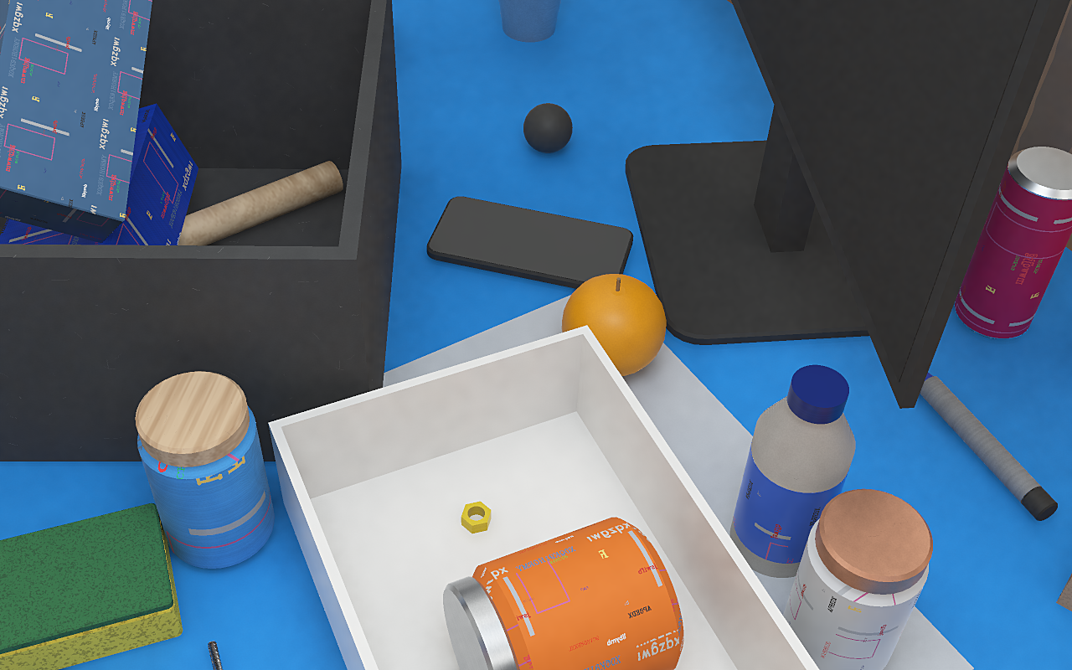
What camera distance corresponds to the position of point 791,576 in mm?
715

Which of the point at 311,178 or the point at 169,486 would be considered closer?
the point at 169,486

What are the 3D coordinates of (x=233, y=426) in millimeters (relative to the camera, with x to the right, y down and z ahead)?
(-159, 48, 644)

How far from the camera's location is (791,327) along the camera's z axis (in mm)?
850

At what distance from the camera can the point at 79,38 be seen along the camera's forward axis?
0.758m

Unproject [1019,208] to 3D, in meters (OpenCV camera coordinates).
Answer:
(0.310, -0.081, 0.784)

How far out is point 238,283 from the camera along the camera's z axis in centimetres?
65.5

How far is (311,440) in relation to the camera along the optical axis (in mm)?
705

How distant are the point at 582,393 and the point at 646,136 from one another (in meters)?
0.320

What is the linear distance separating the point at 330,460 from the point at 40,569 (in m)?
0.168

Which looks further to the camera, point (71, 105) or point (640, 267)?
point (640, 267)

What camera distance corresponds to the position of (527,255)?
893 mm

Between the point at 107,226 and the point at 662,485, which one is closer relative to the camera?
the point at 662,485

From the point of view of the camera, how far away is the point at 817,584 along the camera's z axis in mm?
622

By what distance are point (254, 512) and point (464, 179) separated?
37.1 cm

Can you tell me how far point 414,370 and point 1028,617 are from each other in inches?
16.01

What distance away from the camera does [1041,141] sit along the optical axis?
95.5 centimetres
